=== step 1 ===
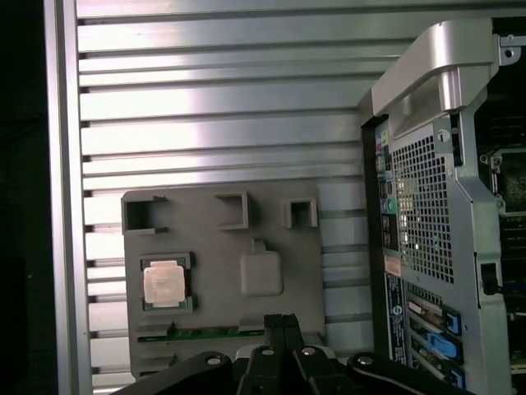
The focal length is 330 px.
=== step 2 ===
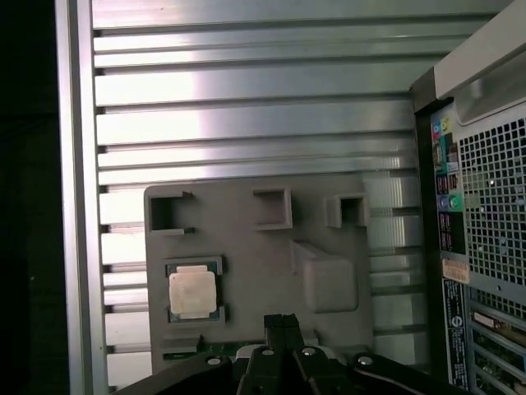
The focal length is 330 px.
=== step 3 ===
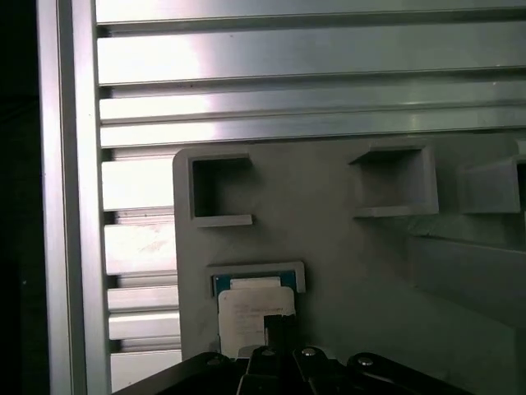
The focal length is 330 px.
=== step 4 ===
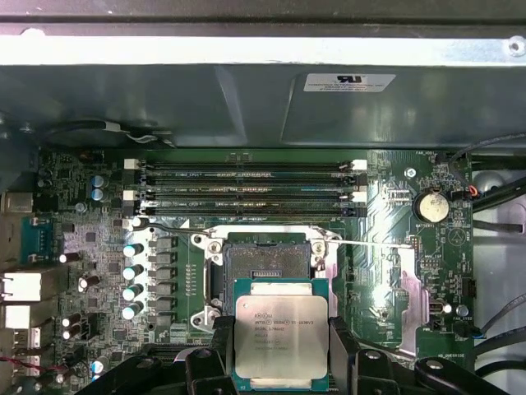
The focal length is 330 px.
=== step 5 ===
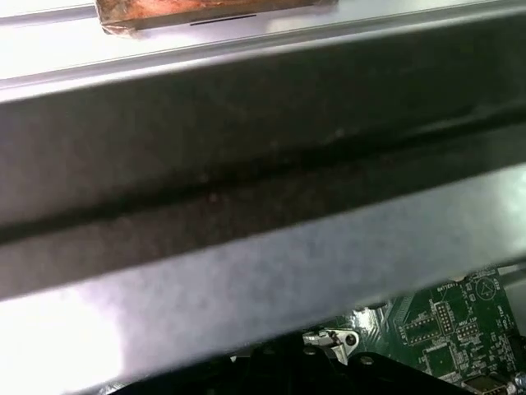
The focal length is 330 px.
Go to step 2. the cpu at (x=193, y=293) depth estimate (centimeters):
30
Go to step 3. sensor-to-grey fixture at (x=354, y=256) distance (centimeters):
20
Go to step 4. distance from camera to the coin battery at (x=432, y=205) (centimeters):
22
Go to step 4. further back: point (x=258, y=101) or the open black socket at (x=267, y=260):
open black socket at (x=267, y=260)
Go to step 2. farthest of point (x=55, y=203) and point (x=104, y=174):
point (x=55, y=203)
